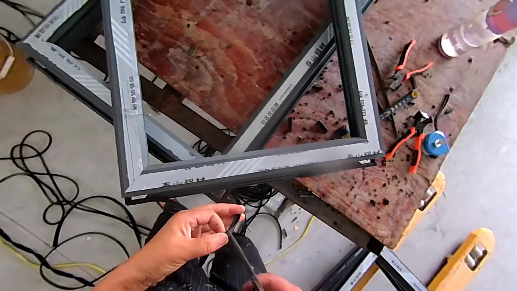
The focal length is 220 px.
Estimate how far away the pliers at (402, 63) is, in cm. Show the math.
Edges: (415, 39), (392, 90)
True span across the line of sight ≈ 15.8 cm
Apparent span = √((415 - 392)² + (90 - 39)²) = 56 px
Distance from the camera = focal length × true span / apparent span = 220 × 15.8 / 56 = 62.1 cm
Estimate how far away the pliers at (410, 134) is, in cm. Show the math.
Edges: (416, 112), (391, 158)
True span across the line of sight ≈ 14.6 cm
Apparent span = √((416 - 391)² + (158 - 112)²) = 52 px
Distance from the camera = focal length × true span / apparent span = 220 × 14.6 / 52 = 61.8 cm
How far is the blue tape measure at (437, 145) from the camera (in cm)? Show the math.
Edges: (421, 146), (449, 147)
True span across the line of sight ≈ 7.9 cm
Apparent span = √((449 - 421)² + (147 - 146)²) = 28 px
Distance from the camera = focal length × true span / apparent span = 220 × 7.9 / 28 = 62.1 cm
